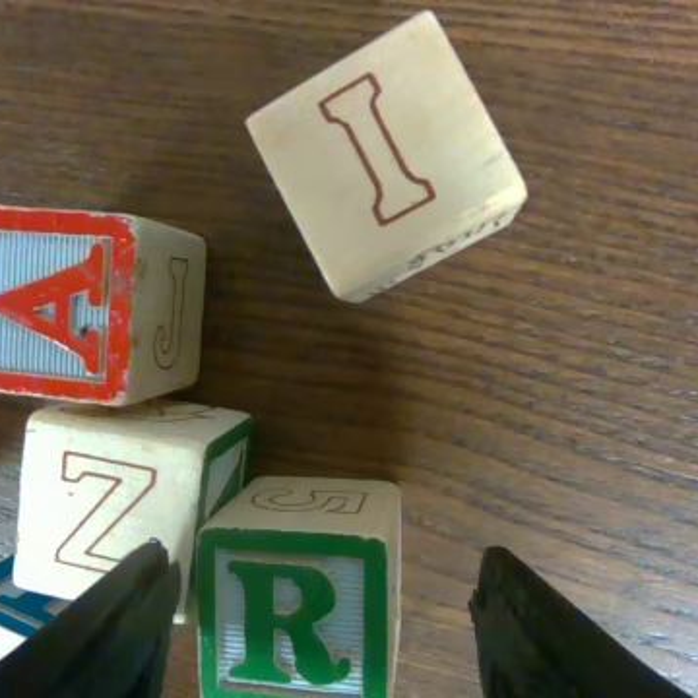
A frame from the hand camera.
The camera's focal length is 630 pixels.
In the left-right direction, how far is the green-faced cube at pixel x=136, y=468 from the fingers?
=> left: 0.029m
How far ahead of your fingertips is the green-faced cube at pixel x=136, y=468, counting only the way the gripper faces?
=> 0.009m
